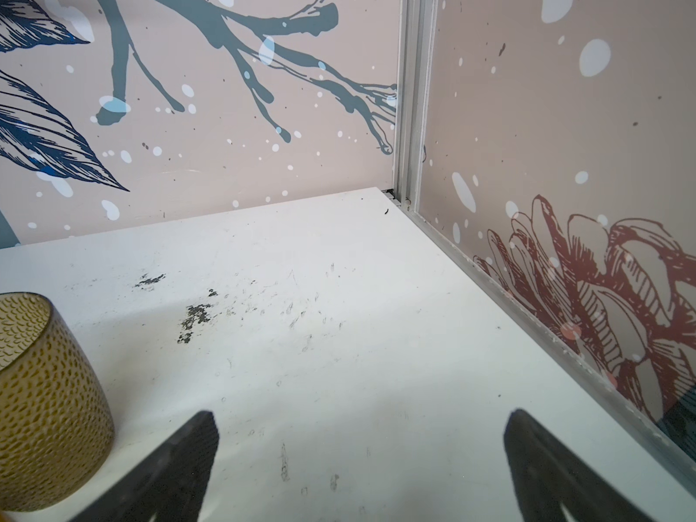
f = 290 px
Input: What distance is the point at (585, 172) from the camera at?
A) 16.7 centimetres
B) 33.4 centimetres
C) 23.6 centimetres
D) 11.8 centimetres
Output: C
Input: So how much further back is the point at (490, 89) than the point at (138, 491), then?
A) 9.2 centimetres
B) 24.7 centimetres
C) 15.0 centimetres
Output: B
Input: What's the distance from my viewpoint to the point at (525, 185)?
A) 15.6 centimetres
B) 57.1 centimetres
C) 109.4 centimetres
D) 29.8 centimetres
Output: D
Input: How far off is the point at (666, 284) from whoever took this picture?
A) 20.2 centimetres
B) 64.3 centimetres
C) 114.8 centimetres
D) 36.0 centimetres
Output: A
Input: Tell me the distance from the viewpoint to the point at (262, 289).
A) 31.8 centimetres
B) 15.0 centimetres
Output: A
